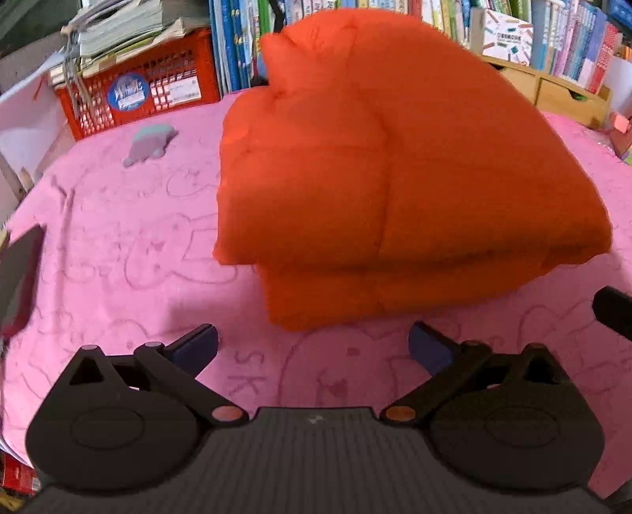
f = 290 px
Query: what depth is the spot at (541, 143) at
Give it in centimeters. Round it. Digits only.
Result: 12
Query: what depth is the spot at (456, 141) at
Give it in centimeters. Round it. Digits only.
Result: 12
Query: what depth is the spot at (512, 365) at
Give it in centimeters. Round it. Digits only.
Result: 7
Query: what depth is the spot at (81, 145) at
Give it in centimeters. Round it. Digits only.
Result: 41
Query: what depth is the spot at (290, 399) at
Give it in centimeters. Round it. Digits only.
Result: 13
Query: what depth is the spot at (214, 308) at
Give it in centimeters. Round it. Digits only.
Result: 17
